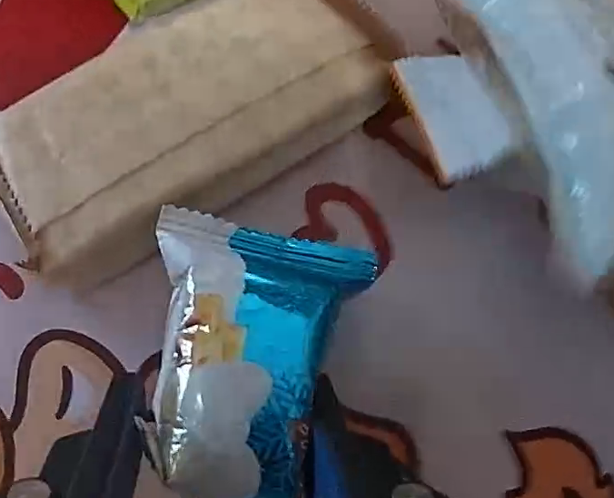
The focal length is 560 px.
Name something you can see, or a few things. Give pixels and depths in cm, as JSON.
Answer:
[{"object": "blue snack packet", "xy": [262, 389], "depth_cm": 10.3}, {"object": "long beige packet", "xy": [178, 126], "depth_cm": 13.9}]

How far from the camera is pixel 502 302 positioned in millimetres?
152

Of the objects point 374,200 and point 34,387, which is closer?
point 34,387

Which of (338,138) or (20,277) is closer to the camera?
(20,277)

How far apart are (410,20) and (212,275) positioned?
4.77 inches

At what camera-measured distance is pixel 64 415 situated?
124 mm

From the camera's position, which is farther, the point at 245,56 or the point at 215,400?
the point at 245,56

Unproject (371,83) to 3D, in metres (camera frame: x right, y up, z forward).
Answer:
(0.019, 0.047, 0.154)

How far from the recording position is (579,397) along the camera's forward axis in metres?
0.15

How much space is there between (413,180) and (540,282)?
0.05 metres

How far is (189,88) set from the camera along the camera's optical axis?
5.63 inches

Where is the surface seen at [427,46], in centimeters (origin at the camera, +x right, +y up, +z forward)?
(4.2, 6.7, 17.7)

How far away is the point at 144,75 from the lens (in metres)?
0.14

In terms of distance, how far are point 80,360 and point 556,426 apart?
0.13 metres

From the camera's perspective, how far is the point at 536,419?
0.14 meters

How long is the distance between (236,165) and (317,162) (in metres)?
0.03

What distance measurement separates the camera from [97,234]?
0.13m

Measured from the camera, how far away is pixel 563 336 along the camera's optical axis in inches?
5.97
